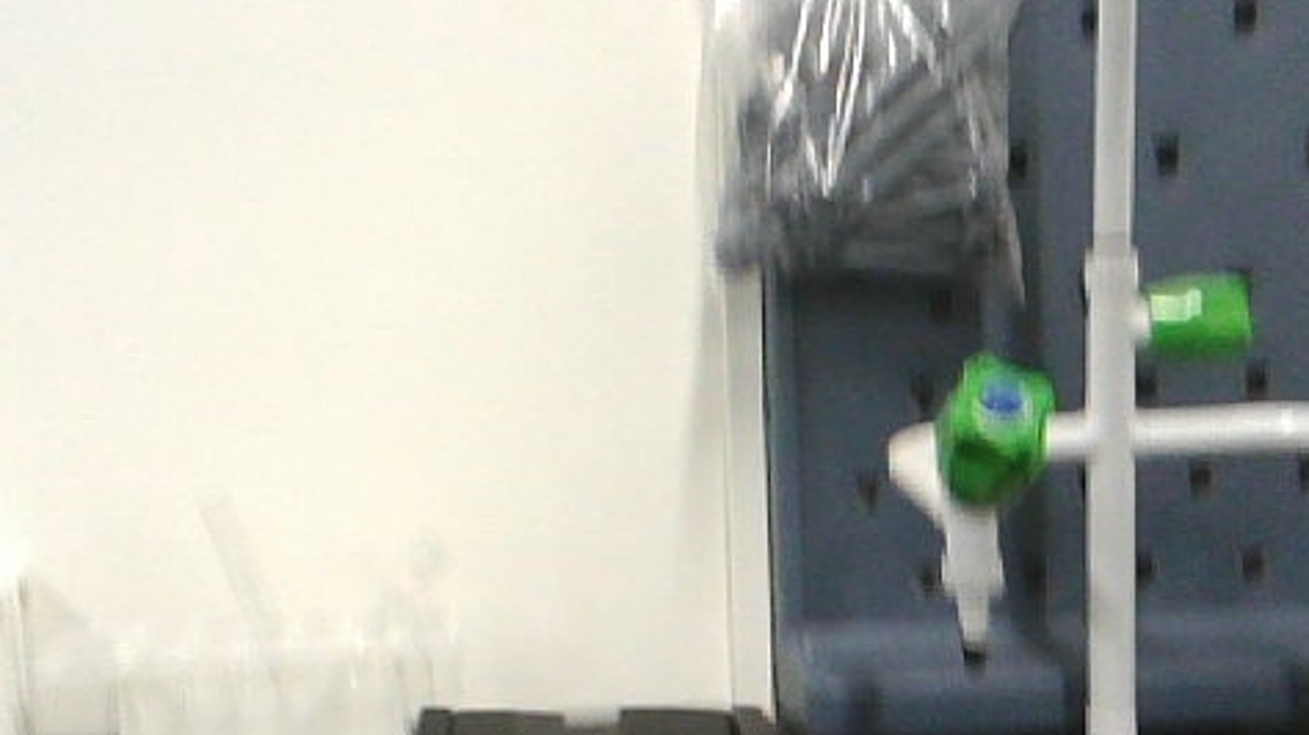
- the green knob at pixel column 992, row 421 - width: 40 mm
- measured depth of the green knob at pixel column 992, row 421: 512 mm
